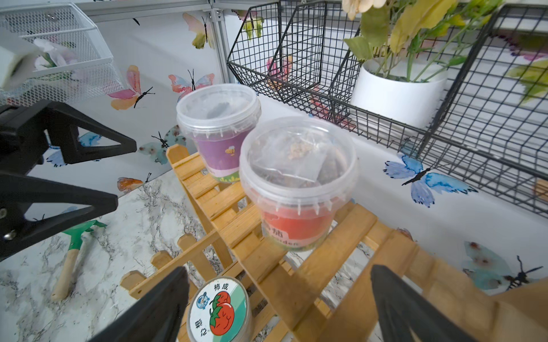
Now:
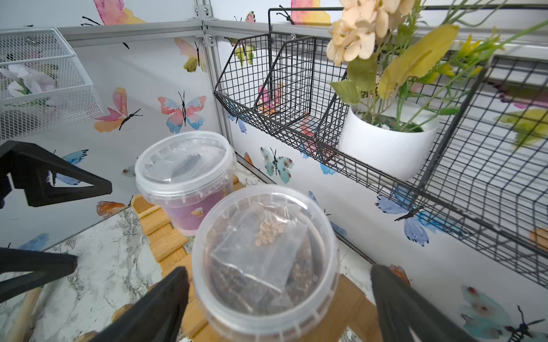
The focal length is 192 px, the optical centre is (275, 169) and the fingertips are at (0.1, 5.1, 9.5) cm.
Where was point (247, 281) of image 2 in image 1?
[285, 178]
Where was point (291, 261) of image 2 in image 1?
[319, 166]
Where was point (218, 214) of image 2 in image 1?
[254, 139]
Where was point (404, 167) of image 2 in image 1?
[415, 116]
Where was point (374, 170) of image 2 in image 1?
[385, 118]
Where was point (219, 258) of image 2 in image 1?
[260, 165]
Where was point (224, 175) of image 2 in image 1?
[253, 116]
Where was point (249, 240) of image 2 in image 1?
[283, 156]
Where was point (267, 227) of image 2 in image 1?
[297, 147]
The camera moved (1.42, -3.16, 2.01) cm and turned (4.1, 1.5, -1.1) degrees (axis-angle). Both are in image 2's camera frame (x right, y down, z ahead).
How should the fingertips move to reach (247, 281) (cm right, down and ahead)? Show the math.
Match in image 1: (285, 178)
Lens distortion: small
Without the rotation = (285, 178) rotated by (-4.1, -1.5, 1.1) degrees = (280, 192)
Shift in y = 192 - 281 = -89 px
Pixels from centre = 192 - 169 = 23 px
Depth = (focal length × move down - pixels from centre × move ahead) / shift = (192 × (-3.16) - 23 × 2.01) / (-89) = (-606.72 - 46.23) / (-89) = -652.95 / (-89) = 7.3 cm
Right of the camera ≈ -1.1 cm
Down from the camera ≈ 4.0 cm
Offset = (right, down, depth) - fingertips = (-1.1, 4.0, 7.3) - (0.1, 5.1, 9.5) = (-1.2, -1.1, -2.2) cm
If I closed now, would that point be between the fingertips? no
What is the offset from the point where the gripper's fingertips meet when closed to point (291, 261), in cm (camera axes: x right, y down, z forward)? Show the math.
Match in image 1: (319, 166)
Lens distortion: small
Without the rotation = (319, 166) rotated by (-4.1, -1.5, 1.1) degrees = (314, 181)
Shift in y = 181 - 261 = -80 px
Pixels from centre = 181 - 169 = 12 px
Depth = (focal length × move down - pixels from centre × move ahead) / shift = (192 × (-3.16) - 12 × 2.01) / (-80) = (-606.72 - 24.12) / (-80) = -630.84 / (-80) = 7.9 cm
Right of the camera ≈ 0.7 cm
Down from the camera ≈ 3.5 cm
Offset = (right, down, depth) - fingertips = (0.7, 3.5, 7.9) - (0.1, 5.1, 9.5) = (0.6, -1.6, -1.6) cm
If I closed now, would that point be between the fingertips? no
